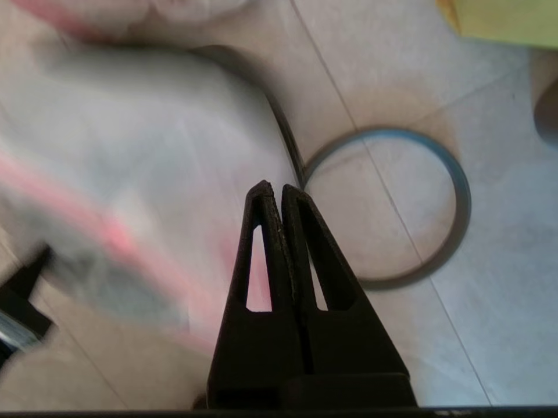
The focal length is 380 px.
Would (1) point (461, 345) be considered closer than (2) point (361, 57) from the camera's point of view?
No

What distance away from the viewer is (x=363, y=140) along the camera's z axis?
541 millimetres

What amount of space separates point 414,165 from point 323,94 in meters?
0.17

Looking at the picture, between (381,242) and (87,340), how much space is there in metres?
0.55

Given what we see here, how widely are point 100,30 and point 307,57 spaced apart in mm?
295

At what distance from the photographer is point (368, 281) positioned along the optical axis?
61.0 cm

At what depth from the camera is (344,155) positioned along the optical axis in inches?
21.58

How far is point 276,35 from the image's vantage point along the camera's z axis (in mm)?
501

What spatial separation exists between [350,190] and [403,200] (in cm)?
8.0

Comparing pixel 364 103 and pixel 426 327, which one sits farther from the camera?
pixel 426 327

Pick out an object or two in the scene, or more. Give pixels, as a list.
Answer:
- hoop [400, 209]

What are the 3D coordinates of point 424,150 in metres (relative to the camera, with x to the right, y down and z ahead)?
(0.203, -0.083, 0.545)

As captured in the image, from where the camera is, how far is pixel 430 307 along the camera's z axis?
62.2 cm

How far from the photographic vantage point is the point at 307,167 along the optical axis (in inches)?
21.83

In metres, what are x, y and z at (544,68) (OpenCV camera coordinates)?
(0.344, -0.183, 0.509)

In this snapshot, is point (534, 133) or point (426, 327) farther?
point (426, 327)

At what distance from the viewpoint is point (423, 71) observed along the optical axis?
0.51 m

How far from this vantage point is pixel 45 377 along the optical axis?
694mm
